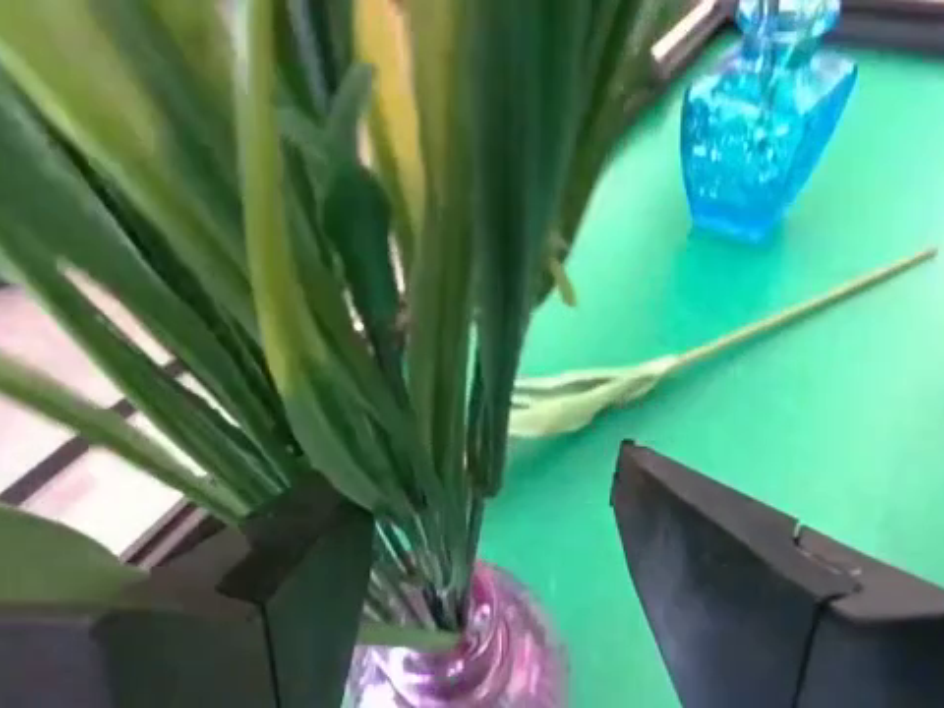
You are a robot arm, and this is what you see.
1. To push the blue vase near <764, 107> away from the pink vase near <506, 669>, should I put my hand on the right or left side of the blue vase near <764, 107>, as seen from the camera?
left
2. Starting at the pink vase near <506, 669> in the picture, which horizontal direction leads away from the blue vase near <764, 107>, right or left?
left
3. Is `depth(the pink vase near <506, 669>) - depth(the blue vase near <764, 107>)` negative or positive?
negative
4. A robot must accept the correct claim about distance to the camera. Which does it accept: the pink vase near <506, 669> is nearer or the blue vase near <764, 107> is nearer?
the pink vase is nearer
